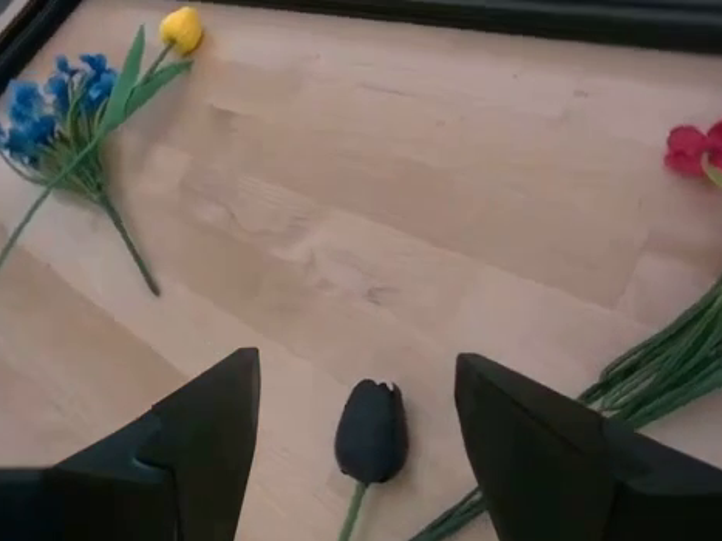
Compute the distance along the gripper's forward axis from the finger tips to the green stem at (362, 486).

Roughly 89mm ahead of the tips.

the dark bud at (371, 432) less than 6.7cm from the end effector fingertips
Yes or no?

no

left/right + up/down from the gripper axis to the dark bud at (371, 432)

You'd move 15mm right and 85mm down.

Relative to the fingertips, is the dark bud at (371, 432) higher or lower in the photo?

In the photo, the dark bud at (371, 432) appears lower than the fingertips.

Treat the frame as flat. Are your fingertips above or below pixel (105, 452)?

The fingertips appear above pixel (105, 452) in the frame.

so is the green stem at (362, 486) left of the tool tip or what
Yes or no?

no

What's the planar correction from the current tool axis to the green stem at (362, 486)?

Move the gripper 12mm right and 115mm down.

